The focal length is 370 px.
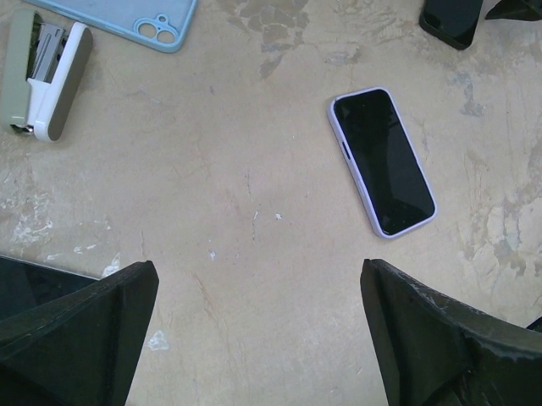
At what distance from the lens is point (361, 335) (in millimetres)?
348

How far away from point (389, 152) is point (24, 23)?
13.42 inches

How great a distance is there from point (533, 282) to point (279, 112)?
345mm

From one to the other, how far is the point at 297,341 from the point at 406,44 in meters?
0.345

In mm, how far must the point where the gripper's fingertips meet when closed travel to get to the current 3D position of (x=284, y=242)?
197

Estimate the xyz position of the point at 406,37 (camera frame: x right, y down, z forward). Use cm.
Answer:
(15.7, -19.0, 41.4)

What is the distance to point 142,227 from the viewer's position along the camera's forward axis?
0.317 m

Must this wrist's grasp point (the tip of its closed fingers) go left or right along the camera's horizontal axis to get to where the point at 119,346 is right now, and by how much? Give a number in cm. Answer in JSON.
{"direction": "left", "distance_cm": 4.4}

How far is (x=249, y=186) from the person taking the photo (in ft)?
1.130

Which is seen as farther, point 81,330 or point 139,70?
point 139,70

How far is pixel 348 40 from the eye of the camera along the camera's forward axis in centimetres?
39.5

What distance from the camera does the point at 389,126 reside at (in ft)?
1.235

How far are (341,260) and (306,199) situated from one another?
0.070 m

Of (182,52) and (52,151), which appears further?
(182,52)

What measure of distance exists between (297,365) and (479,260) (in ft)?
0.756

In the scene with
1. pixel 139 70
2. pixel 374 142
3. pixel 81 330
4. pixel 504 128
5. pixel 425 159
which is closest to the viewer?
pixel 81 330

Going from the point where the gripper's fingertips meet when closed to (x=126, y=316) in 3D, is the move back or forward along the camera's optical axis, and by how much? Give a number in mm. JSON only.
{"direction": "back", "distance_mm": 27}

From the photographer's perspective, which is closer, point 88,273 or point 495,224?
point 88,273

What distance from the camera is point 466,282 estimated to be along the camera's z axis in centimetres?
38.4

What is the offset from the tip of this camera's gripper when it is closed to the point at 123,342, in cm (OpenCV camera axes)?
(-4.4, 1.9, -3.0)

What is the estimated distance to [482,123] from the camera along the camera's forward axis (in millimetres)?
421

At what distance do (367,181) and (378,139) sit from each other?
0.155ft

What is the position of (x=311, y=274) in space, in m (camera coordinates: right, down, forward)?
(0.038, 0.068, 0.345)

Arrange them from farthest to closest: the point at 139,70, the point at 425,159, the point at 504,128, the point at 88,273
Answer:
the point at 504,128
the point at 425,159
the point at 139,70
the point at 88,273

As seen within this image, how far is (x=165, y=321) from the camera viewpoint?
0.310m

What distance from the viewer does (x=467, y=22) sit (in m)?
0.429

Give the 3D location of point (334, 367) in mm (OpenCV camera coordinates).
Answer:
(60, 154, 337)
